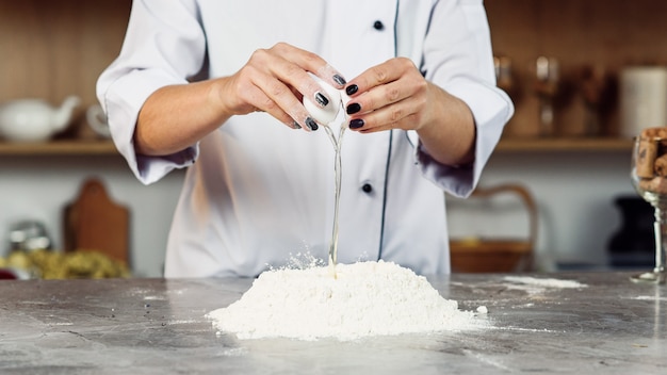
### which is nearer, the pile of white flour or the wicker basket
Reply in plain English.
When the pile of white flour and the wicker basket are compared by distance to the camera, the closer is the pile of white flour.

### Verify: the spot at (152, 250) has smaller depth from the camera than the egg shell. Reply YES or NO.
NO.

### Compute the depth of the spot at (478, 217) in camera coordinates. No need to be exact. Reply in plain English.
From the viewpoint of this photo, the spot at (478, 217) is 3.7 m away.

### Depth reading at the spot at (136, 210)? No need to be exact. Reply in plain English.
From where the picture was taken, the spot at (136, 210) is about 3.6 m away.

